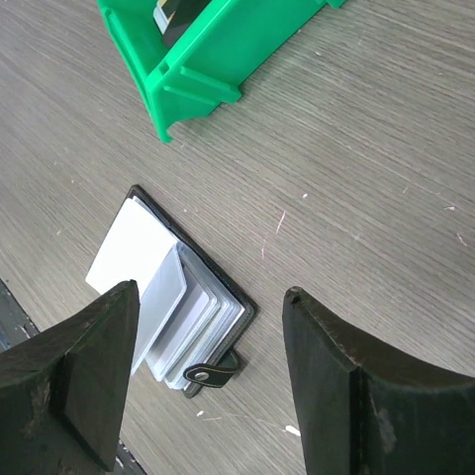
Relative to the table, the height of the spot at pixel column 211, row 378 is 3 cm.
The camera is 27 cm above the table.
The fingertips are 15 cm off the table.
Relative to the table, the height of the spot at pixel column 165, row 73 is 8 cm.
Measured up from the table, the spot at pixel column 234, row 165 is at 0 cm.
